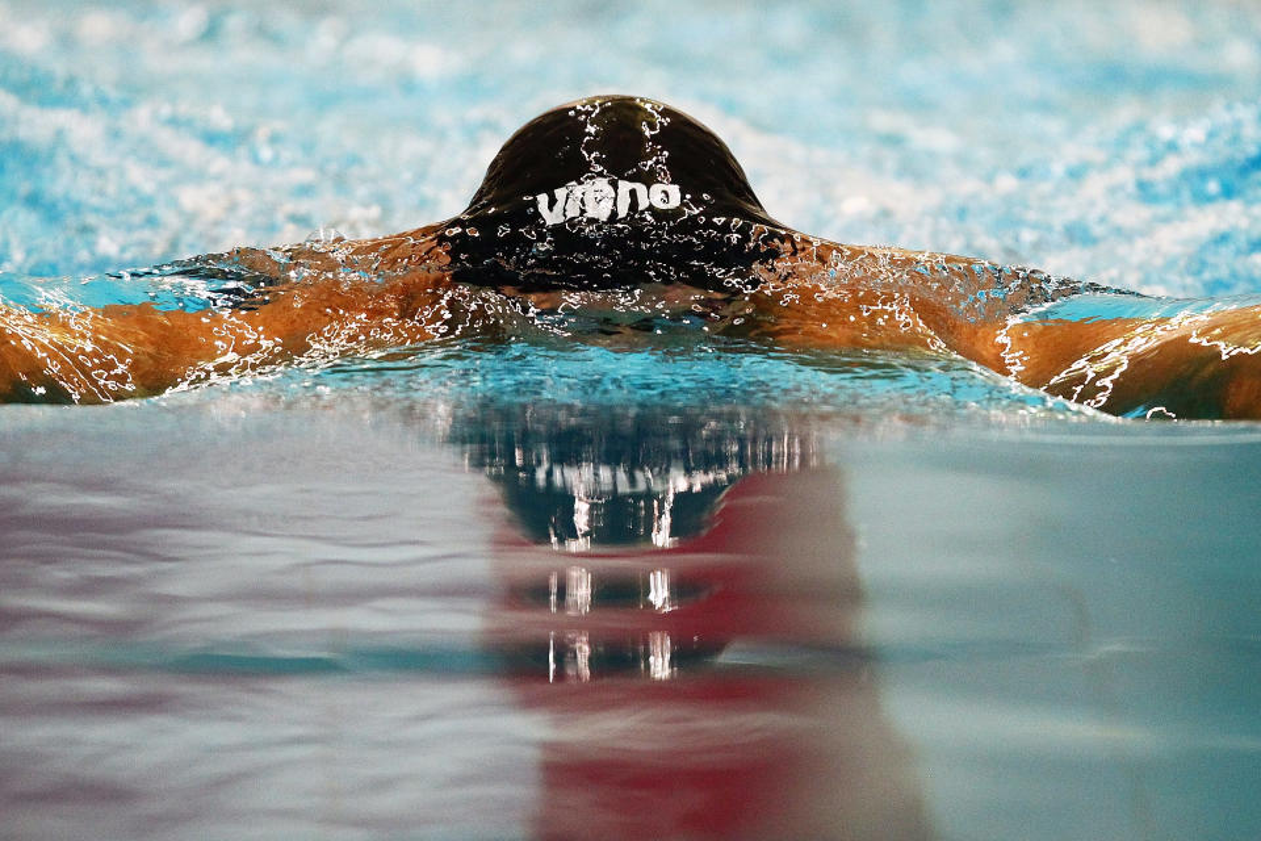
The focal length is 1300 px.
- What depth would a depth sensor at the camera report for the black swim cap?
A: 69 cm
B: 119 cm
- A: 69 cm
